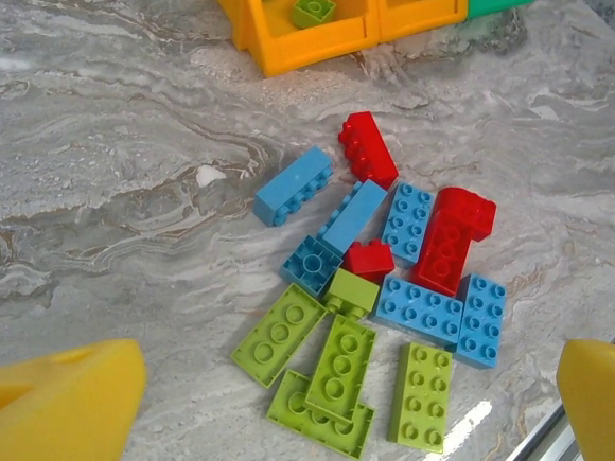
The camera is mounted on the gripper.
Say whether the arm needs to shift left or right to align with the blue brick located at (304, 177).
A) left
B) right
A
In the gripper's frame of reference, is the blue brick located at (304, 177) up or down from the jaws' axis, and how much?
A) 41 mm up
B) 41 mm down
B
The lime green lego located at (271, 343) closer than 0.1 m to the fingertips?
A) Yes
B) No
B
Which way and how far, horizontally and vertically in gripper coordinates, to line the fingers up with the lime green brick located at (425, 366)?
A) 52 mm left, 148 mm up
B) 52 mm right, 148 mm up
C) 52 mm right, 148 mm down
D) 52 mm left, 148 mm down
C
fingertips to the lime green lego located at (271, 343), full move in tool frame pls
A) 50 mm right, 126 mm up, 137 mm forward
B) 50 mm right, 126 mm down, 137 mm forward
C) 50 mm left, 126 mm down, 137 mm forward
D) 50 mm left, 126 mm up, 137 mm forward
C
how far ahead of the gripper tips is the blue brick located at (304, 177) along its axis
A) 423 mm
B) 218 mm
B
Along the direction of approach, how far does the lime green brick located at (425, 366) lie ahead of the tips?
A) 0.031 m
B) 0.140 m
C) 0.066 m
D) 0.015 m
B
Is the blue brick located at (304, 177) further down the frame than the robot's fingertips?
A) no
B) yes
A
